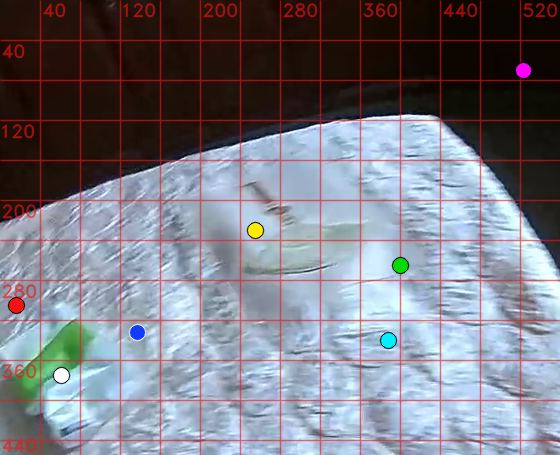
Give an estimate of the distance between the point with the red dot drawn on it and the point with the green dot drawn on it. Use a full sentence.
The segment joining the point with the red dot drawn on it and the point with the green dot drawn on it has a length of 23.9 cm.
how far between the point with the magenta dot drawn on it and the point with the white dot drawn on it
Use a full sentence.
The distance from the point with the magenta dot drawn on it to the point with the white dot drawn on it is 155.2 cm.
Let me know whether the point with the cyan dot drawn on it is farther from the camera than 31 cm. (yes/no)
no
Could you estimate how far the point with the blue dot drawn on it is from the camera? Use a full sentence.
The point with the blue dot drawn on it sits 26.3 cm from the camera.
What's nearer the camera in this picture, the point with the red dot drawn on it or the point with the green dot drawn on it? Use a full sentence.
Weighing the point with the red dot drawn on it against the point with the green dot drawn on it for camera distance, the nearer is the point with the green dot drawn on it.
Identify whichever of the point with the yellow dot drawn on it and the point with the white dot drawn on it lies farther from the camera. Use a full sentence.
As for the point with the yellow dot drawn on it and the point with the white dot drawn on it, the farther away is the point with the yellow dot drawn on it.
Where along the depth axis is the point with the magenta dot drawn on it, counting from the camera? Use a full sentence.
Along the camera's viewing axis, the point with the magenta dot drawn on it is 140.3 cm out.
